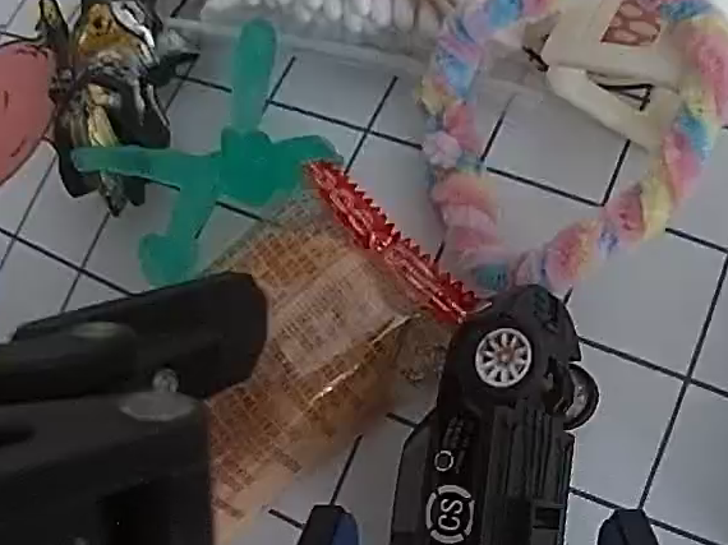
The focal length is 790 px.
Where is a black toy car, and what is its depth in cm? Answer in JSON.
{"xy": [493, 502], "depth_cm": 12.4}
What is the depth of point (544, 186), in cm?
17.1
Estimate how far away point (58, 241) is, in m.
0.189
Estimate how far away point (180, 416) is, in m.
0.069
